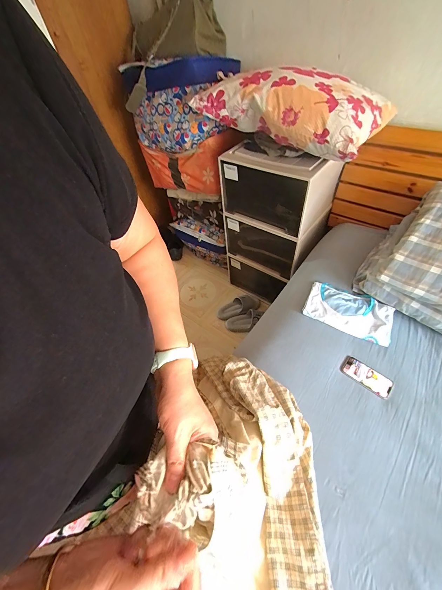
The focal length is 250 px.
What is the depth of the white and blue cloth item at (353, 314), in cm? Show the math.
Edge pixels: (307, 297), (392, 327)
True size across the view: about 33.7 cm
Size in the image = sqrt((392 - 307)^2 + (327 - 297)^2) = 90 px
Distance = focal length * true size / size in the image = 250 * 33.7 / 90 = 93.6 cm
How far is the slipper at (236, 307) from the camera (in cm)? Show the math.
Edge pixels: (217, 316), (259, 300)
True size across the view: about 28.4 cm
Size in the image = sqrt((259 - 217)^2 + (316 - 300)^2) = 45 px
Distance = focal length * true size / size in the image = 250 * 28.4 / 45 = 157.8 cm
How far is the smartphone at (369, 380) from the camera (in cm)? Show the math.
Edge pixels: (342, 362), (391, 392)
True size across the view: about 18.5 cm
Size in the image = sqrt((391 - 342)^2 + (392 - 362)^2) = 57 px
Distance = focal length * true size / size in the image = 250 * 18.5 / 57 = 81.1 cm
